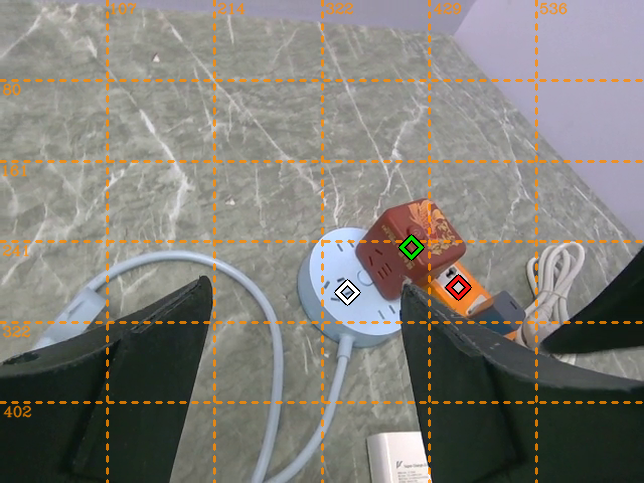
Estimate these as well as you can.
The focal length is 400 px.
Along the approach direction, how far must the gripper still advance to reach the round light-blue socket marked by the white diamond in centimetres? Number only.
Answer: 9.0
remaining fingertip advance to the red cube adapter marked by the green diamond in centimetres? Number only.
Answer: 10.0
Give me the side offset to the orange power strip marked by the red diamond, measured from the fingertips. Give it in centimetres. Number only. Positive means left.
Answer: -13.1
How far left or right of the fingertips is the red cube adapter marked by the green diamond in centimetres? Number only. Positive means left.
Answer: -7.0
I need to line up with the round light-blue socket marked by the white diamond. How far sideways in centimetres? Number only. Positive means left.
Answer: -2.6
